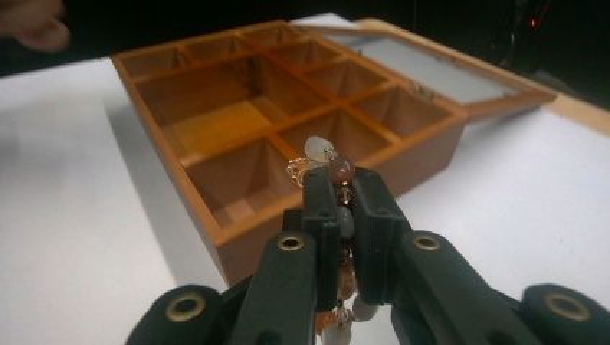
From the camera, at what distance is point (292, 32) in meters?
0.364

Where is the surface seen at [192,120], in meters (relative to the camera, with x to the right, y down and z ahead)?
(-0.111, -0.051, 0.306)

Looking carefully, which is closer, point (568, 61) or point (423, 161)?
point (423, 161)

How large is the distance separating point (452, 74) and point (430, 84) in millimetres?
49

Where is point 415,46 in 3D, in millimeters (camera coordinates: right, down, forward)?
(158, -180, 446)

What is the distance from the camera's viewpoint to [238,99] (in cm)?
32.8

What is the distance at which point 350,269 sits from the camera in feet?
0.284

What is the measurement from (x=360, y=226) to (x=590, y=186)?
27.3 centimetres

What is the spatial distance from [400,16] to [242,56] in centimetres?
136.0

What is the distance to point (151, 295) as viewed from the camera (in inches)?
7.00

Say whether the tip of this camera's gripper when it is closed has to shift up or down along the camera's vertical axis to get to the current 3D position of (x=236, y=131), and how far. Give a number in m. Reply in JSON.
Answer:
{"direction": "up", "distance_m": 0.045}

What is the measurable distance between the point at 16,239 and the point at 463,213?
30.7 centimetres

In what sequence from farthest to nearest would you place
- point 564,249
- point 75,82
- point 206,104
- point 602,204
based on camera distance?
point 75,82 → point 206,104 → point 602,204 → point 564,249

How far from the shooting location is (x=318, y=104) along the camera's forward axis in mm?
256

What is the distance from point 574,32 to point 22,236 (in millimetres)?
2234

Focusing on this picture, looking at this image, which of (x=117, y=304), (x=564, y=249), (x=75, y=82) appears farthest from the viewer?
(x=75, y=82)

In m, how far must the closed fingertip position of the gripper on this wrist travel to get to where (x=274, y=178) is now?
0.116

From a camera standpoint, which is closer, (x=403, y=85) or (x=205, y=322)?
(x=205, y=322)

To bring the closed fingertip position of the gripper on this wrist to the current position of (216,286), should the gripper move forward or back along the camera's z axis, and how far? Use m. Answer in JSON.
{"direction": "forward", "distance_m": 0.069}

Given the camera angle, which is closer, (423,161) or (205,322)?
(205,322)

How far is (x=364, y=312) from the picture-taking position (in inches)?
3.41

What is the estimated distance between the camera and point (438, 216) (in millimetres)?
224

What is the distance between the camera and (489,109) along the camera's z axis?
0.255 metres

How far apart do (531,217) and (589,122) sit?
0.208 meters

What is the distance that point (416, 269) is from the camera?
61 mm

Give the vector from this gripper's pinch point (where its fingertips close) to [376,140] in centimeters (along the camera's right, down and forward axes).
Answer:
(4.0, -2.8, 10.2)

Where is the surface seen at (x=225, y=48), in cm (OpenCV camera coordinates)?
(-8.9, -13.9, 34.9)
